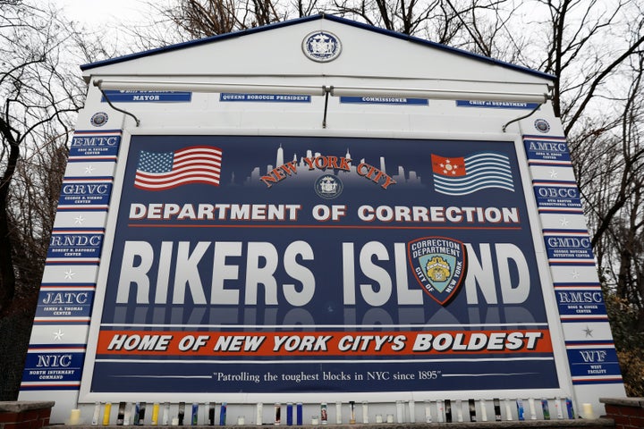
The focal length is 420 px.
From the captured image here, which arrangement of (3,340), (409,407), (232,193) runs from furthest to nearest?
(3,340)
(232,193)
(409,407)

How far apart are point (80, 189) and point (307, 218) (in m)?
2.91

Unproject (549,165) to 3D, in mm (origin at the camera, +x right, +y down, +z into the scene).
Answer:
(3091, -662, 5695)

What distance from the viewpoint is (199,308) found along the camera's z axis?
190 inches

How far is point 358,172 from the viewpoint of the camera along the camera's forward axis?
18.1ft

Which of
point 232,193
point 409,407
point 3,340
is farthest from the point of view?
point 3,340

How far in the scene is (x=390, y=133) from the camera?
573cm

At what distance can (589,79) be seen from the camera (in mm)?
10641

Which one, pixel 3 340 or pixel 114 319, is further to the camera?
pixel 3 340

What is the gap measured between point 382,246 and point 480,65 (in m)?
3.20

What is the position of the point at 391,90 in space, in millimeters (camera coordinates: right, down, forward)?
(880, -1572, 5324)

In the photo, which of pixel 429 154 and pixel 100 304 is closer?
pixel 100 304

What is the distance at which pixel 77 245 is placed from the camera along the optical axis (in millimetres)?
5035

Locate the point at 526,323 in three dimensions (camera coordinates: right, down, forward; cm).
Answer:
(241, 129, 494)

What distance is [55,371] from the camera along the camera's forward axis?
14.9 feet

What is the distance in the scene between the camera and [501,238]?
17.4 feet

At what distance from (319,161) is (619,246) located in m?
14.9

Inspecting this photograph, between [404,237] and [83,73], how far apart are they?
5.02m

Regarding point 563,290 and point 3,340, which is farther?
point 3,340

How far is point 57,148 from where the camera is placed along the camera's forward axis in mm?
11266

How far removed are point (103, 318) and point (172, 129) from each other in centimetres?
254

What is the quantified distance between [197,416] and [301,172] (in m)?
3.07

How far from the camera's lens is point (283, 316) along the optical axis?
4.84 metres
